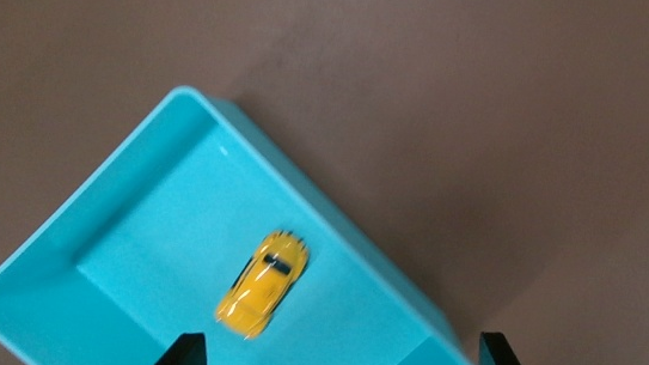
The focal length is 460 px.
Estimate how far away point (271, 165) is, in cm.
33.8
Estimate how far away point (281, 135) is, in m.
0.424
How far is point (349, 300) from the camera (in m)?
0.449
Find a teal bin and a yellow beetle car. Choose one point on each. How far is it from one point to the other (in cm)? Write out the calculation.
Teal bin: at (357, 364), depth ≈ 46.0 cm
Yellow beetle car: at (277, 262), depth ≈ 41.5 cm
Gap across the image ≈ 13.1 cm
Depth gap = 46.0 − 41.5 = 4.5 cm
Straight-line distance = √(gap across the image² + depth gap²) = √(13.1² + 4.5²) = 13.9 cm
